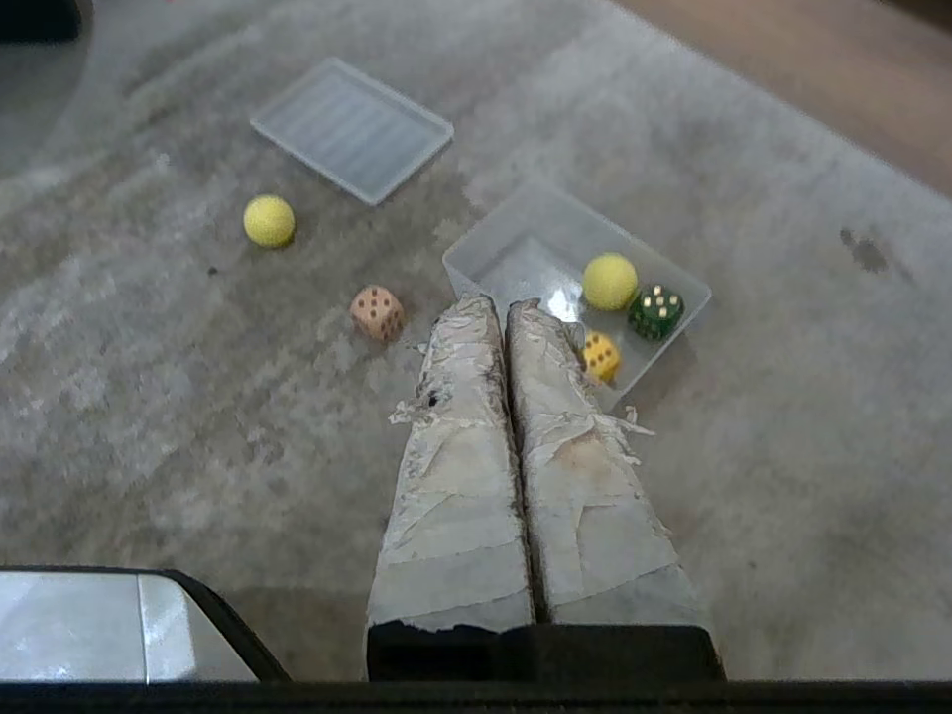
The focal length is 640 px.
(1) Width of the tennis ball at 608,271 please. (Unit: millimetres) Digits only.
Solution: 62
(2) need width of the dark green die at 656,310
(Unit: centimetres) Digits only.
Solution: 5.5
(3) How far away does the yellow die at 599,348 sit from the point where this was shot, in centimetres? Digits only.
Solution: 72.0
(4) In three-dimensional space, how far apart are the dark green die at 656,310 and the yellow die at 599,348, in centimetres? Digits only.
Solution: 8.7
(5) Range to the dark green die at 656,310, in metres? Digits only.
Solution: 0.741
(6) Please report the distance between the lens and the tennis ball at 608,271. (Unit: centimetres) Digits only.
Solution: 76.0
